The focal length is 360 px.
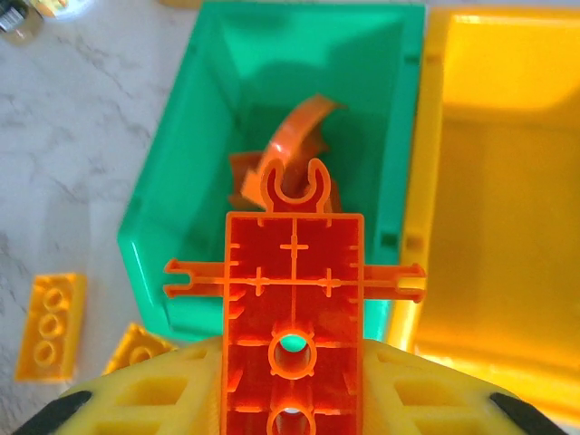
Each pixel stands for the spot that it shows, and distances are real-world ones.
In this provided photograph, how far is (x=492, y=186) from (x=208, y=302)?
0.18 metres

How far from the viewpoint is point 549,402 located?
14.8 cm

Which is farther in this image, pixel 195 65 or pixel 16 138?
pixel 16 138

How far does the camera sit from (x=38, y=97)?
0.30 m

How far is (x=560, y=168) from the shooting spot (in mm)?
213

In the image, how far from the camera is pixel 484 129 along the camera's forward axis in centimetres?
22.8

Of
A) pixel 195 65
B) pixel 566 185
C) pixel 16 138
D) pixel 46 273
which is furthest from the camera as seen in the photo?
pixel 16 138

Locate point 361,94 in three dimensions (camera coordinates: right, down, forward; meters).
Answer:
(0.046, -0.081, 0.228)

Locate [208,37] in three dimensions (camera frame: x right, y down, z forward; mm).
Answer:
(-43, -98, 189)

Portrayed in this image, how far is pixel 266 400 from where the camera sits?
76mm

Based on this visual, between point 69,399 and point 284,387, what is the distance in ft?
0.13

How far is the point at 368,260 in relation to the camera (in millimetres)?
143

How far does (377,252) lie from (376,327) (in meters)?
0.03

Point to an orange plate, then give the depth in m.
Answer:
(293,299), 0.079 m

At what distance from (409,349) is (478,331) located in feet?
0.23

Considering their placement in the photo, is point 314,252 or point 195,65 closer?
point 314,252

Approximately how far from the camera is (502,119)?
0.735ft

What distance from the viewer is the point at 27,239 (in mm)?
256
